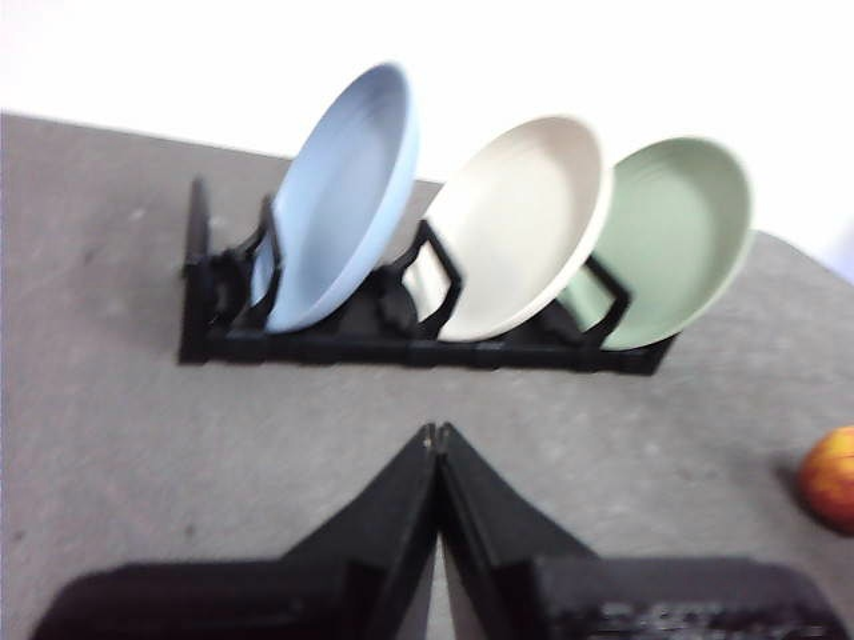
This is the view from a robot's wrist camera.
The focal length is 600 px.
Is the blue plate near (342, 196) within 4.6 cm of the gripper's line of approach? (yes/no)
No

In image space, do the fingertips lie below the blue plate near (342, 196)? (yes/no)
Yes

